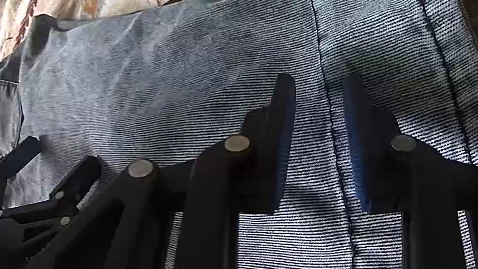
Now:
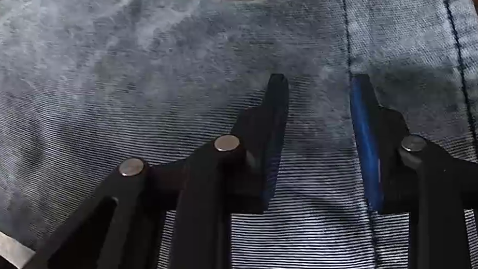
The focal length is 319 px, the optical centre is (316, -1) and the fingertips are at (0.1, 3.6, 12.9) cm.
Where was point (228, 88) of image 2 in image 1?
[210, 86]
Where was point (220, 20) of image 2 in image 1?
[202, 24]
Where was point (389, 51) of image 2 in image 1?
[353, 21]
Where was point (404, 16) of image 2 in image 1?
out of view
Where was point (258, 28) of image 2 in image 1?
[234, 24]
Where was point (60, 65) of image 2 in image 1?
[92, 94]
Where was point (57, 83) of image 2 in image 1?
[92, 110]
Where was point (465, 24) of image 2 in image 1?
out of view
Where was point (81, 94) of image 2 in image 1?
[109, 115]
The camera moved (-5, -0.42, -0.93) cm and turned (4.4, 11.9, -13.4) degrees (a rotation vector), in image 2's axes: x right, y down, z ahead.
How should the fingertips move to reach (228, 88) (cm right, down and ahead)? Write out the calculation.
Same point in image 1: (210, 86)
Lens distortion: small
Corrected for the turn = (210, 86) rotated by (-4.4, -11.9, 13.4) degrees = (103, 85)
Shift in x = 103 − 228 = -125 px
Pixels from centre = 103 − 316 = -213 px
Depth = (focal length × move right − pixels from centre × move ahead) ÷ shift = (319 × (-5) − (-213) × (-0.93)) ÷ (-125) = (-1595 − 198.09) ÷ (-125) = -1793.09 ÷ (-125) = 14.3 cm
Right of the camera ≈ -4.2 cm
Down from the camera ≈ 4.2 cm
Offset = (right, down, depth) − fingertips = (-4.2, 4.2, 14.3) − (0.1, 3.6, 12.9) = (-4.3, 0.6, 1.4) cm
Would the fingertips close on that exact spot? maybe
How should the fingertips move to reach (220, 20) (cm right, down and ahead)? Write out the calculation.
Same point in image 1: (202, 24)
Lens distortion: small
Corrected for the turn = (202, 24) rotated by (-4.4, -11.9, 13.4) degrees = (113, 14)
Shift in x = 113 − 220 = -107 px
Pixels from centre = 113 − 316 = -203 px
Depth = (focal length × move right − pixels from centre × move ahead) ÷ shift = (319 × (-5) − (-203) × (-0.93)) ÷ (-107) = (-1595 − 188.79) ÷ (-107) = -1783.79 ÷ (-107) = 16.7 cm
Right of the camera ≈ -5.2 cm
Down from the camera ≈ 1.1 cm
Offset = (right, down, depth) − fingertips = (-5.2, 1.1, 16.7) − (0.1, 3.6, 12.9) = (-5.3, -2.5, 3.8) cm
Would the fingertips close on that exact spot? no
